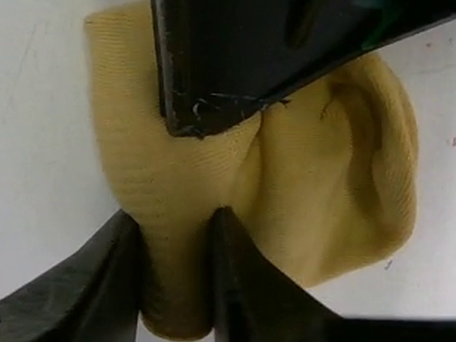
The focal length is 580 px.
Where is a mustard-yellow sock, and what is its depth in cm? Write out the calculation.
Position in the image: (317, 171)
Opposite edges: (111, 185), (410, 103)
Size in pixels = √((410 - 111)² + (185 - 103)²) = 310 px
True size ≈ 7.3 cm
Distance from the camera = focal length × true size / size in pixels = 580 × 7.3 / 310 = 13.7 cm
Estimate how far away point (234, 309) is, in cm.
8.3
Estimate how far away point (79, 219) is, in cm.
15.1
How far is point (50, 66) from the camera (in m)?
0.14
